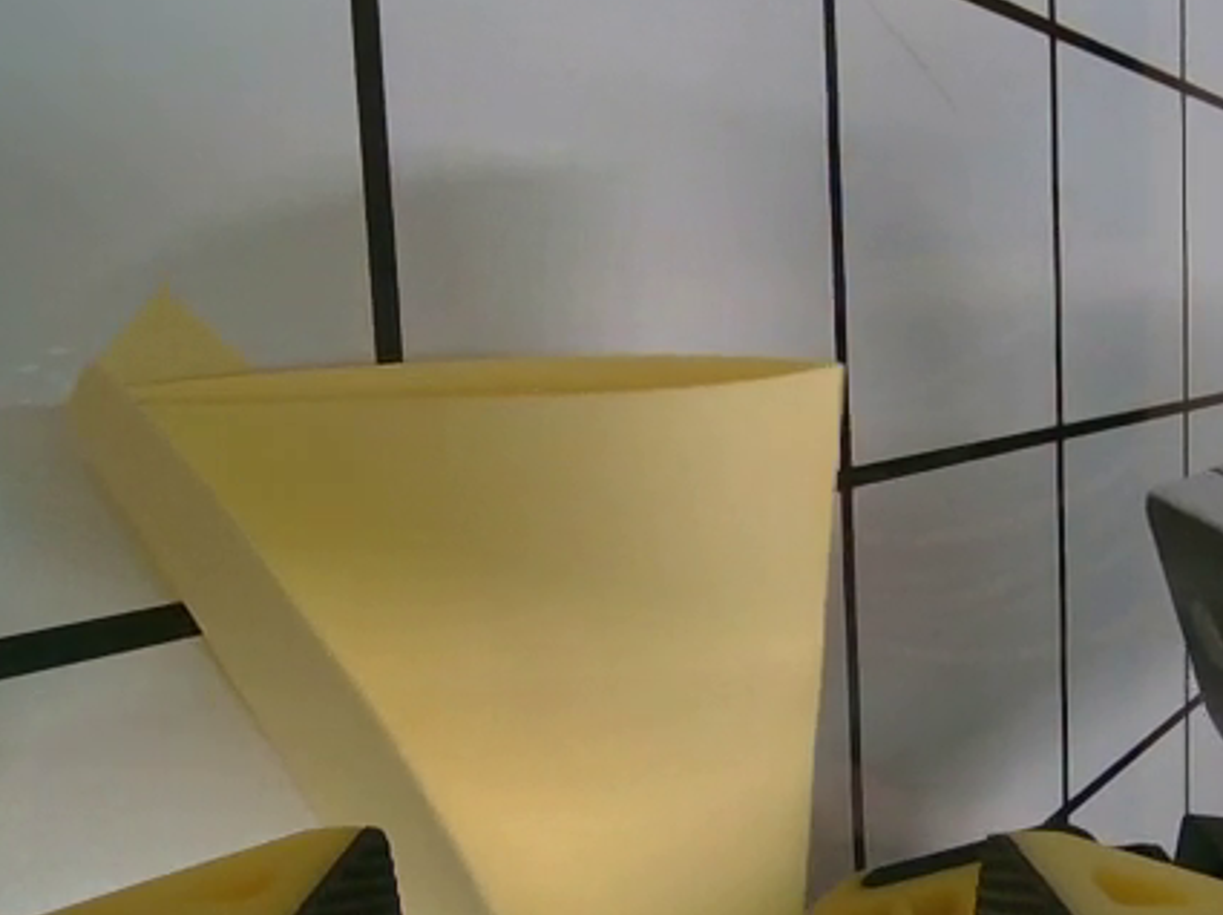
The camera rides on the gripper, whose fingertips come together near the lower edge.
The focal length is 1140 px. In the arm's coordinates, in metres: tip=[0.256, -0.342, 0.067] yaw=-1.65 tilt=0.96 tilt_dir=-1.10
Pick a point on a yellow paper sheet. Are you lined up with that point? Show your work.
Yellow paper sheet: at (507, 597)
Going straight down, the gripper lands at: (376, 783)
Gap right in the image ~ 0.006 m
Gap up in the image ~ 0.021 m
Image right, in the arm's axes = (cos(yaw), sin(yaw)) = (cos(-1.65), sin(-1.65)) = (-0.079, -0.997)
Image up, in the arm's axes = (-sin(yaw), cos(yaw)) = (0.997, -0.079)
Move = gap right * image right + gap up * image up = 0.006 * (-0.079, -0.997) + 0.021 * (0.997, -0.079) = (0.020, -0.008) m
Target = tip + move = (0.256, -0.342) + (0.020, -0.008) = (0.276, -0.350) m
Distance to move = sqrt(0.020**2 + (-0.008)**2) = 0.022 m
Lined up (within 0.02 m)? 0.022 >= 0.02, so no
